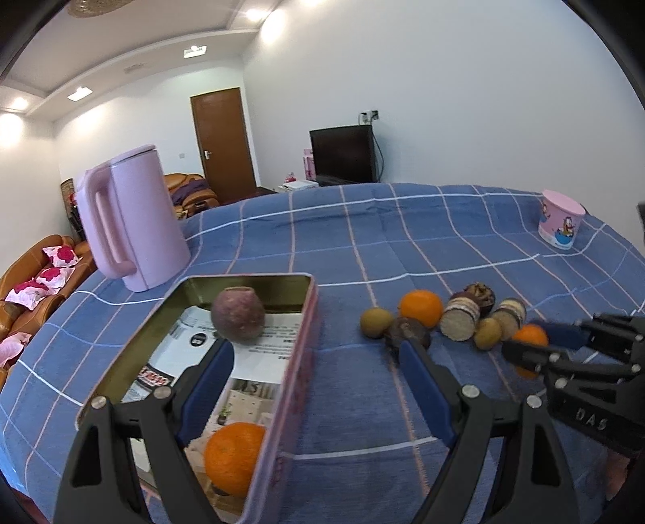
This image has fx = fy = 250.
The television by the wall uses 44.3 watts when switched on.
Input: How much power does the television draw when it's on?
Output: 44.3 watts
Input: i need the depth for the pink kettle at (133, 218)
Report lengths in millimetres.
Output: 273 millimetres
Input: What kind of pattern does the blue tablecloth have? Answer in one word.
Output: Checked
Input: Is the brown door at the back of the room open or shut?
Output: The brown door is shut.
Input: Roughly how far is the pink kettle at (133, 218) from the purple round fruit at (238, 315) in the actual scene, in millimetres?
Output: 242 millimetres
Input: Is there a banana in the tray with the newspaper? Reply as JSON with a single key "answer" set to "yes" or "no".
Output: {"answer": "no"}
